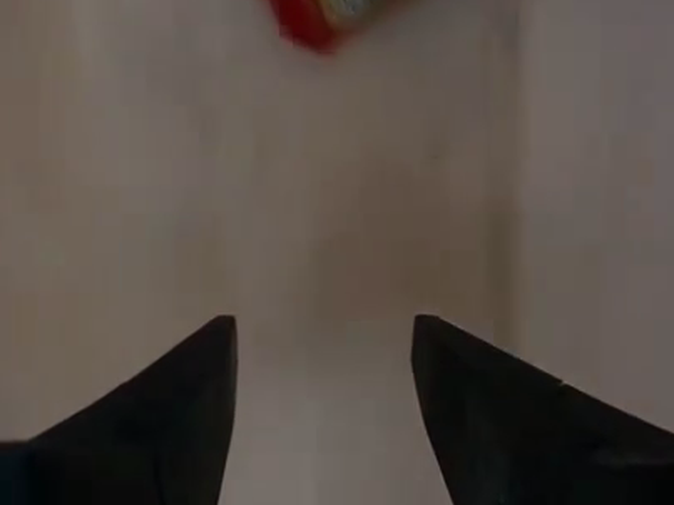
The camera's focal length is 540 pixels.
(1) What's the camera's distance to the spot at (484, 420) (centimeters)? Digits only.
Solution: 7.9
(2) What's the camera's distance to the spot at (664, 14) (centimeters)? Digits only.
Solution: 12.2
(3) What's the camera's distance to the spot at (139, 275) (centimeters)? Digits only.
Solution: 11.7
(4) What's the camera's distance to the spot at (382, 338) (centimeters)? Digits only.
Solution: 12.7
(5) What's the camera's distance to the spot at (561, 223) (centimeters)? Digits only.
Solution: 12.8
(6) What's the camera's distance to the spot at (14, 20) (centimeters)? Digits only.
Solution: 10.4
